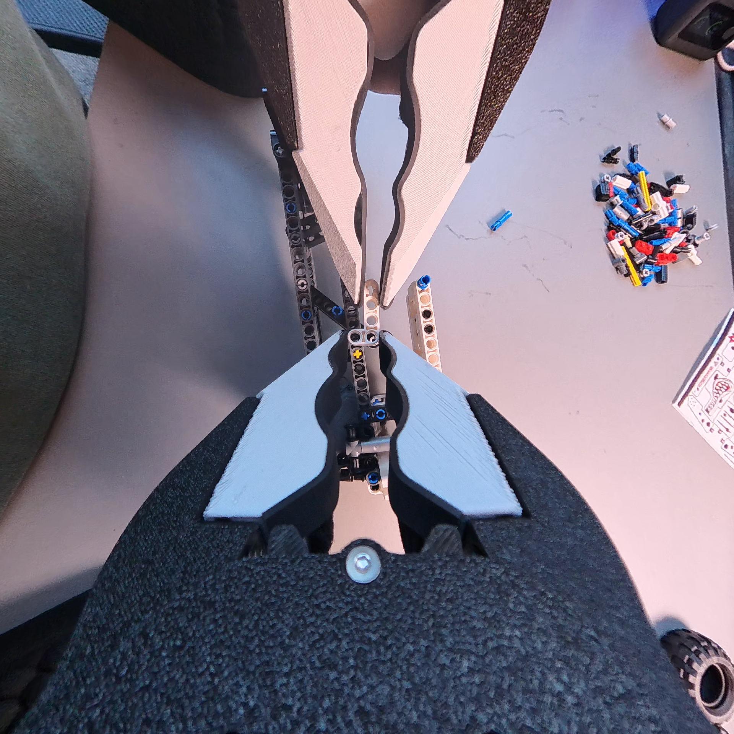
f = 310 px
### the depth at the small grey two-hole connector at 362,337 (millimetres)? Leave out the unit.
148

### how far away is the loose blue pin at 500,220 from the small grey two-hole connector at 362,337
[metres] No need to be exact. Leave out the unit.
0.19

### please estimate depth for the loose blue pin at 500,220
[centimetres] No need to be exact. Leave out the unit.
26

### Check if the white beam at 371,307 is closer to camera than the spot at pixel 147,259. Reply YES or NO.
YES.

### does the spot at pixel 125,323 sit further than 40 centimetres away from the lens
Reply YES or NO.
NO.

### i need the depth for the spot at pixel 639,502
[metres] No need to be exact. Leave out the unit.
0.26

